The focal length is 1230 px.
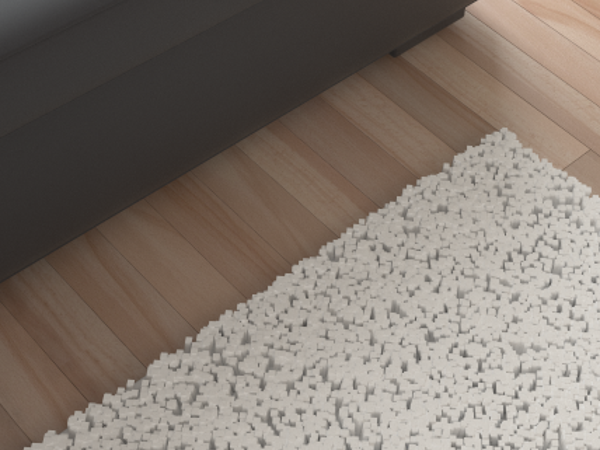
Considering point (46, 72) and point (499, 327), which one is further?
point (499, 327)

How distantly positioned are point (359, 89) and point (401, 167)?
0.18 meters

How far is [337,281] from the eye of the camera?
1.74m

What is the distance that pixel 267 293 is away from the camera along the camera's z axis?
1729 mm

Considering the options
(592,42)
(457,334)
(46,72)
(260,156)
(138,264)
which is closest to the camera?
(46,72)

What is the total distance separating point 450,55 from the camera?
6.84 feet

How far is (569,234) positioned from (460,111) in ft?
1.05

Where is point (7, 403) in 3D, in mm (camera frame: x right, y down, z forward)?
(-374, 228, 1663)

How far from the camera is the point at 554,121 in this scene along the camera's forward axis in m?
1.99

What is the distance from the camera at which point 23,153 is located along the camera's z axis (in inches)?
61.9

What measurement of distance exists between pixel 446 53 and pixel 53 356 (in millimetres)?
832

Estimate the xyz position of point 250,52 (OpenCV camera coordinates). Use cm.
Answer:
(-7, -24, 174)

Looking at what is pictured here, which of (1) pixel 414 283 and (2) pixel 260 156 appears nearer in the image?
(1) pixel 414 283

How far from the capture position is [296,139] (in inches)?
77.1

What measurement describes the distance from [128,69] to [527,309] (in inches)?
25.0

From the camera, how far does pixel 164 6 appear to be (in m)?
1.53

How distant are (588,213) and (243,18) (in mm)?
586

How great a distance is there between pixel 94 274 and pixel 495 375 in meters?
0.58

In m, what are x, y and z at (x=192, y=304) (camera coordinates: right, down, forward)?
(-0.15, 0.11, 1.76)

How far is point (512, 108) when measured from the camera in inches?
78.9

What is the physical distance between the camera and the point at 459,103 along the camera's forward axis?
6.60ft

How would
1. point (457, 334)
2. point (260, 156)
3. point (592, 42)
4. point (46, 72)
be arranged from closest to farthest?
1. point (46, 72)
2. point (457, 334)
3. point (260, 156)
4. point (592, 42)
